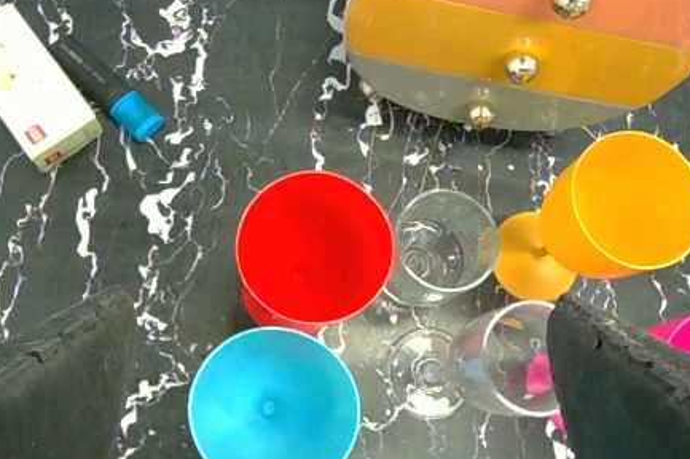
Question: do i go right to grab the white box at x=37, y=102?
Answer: no

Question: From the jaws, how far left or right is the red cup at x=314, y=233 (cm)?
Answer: left: 2.0 cm

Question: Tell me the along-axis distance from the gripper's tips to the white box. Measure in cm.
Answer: 30.2 cm

